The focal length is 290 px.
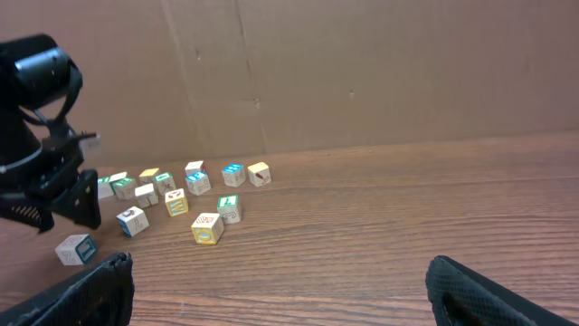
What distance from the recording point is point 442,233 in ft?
1.17

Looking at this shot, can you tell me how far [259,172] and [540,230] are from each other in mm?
390

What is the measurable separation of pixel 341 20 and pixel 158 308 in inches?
20.39

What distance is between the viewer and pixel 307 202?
460mm

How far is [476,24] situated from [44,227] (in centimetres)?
73.1

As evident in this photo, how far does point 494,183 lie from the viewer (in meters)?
0.43

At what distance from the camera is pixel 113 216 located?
50.8 centimetres

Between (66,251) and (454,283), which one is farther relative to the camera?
(66,251)

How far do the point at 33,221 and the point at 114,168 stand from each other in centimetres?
37.0

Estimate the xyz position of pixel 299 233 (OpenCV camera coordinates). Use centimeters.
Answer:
(1.8, 9.6, 39.7)

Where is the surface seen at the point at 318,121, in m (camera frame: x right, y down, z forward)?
(0.067, -0.083, 0.611)

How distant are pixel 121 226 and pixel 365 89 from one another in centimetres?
48.7

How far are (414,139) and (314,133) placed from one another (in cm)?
20.5

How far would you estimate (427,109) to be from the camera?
1.865ft

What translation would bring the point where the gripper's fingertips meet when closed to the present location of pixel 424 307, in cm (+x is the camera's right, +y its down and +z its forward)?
(13.0, 10.2, 17.8)

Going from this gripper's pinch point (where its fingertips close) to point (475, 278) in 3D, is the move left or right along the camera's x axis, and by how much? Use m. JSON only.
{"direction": "right", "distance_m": 0.049}

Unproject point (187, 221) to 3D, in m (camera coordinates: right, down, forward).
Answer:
(-0.156, 0.094, 0.462)

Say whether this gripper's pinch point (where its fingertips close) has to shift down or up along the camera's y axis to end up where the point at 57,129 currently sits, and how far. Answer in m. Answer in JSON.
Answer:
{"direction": "up", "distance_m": 0.072}

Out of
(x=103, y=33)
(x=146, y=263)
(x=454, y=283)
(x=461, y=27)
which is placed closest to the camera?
(x=454, y=283)

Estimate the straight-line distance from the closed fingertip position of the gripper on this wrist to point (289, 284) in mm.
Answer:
246

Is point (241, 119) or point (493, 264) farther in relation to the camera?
point (241, 119)

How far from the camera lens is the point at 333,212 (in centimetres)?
42.5

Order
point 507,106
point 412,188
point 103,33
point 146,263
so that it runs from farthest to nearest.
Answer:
point 103,33, point 507,106, point 412,188, point 146,263

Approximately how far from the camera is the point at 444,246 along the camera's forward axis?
1.101 ft

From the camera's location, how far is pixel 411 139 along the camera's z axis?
1.965ft

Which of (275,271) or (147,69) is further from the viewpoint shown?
(147,69)

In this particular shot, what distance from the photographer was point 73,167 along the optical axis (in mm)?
346
